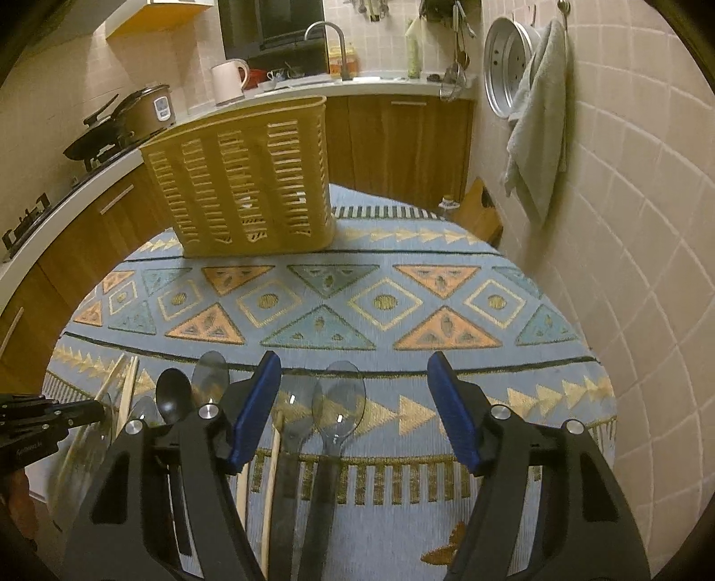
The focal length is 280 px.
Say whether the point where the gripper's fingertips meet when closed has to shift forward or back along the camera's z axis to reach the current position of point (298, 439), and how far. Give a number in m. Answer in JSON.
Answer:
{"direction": "forward", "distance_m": 0.025}

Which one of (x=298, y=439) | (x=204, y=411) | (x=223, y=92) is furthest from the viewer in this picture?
(x=223, y=92)

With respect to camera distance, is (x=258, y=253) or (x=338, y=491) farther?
(x=258, y=253)

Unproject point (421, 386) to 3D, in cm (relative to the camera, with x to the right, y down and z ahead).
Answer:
(4.5, 6.5, 17.7)

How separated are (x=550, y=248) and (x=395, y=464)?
0.488m

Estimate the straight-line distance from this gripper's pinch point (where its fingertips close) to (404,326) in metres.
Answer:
0.091

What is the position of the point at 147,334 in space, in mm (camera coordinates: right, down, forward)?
(-204, 42, 209)

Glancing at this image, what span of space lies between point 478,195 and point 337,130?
63.8 cm

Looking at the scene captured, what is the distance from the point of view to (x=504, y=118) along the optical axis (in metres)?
0.453

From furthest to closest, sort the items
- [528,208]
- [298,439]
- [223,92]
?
[223,92] → [528,208] → [298,439]

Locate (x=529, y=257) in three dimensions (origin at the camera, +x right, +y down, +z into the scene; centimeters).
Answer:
(38.5, -7.6, 52.5)

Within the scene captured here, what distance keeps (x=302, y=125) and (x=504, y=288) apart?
0.227 meters

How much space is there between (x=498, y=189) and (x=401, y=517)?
84.6cm

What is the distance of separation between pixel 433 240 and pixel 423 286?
69 mm

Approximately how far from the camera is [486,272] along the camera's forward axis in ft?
0.818

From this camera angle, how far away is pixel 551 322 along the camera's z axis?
8.07 inches

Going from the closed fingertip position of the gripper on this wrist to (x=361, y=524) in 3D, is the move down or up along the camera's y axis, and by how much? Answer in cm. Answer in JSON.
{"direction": "down", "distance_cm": 9.8}

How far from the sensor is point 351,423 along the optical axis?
0.162 meters

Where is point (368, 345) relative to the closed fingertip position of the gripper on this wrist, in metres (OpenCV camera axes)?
(0.008, 0.003, 0.072)

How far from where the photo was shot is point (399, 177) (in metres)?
1.162

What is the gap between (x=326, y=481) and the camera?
0.444 ft

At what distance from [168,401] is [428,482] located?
0.183 metres

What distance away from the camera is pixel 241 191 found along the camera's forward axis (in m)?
0.222

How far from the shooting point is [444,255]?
0.874ft

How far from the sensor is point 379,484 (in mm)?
134

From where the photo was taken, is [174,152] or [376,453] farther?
[174,152]

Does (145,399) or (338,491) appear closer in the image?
(338,491)
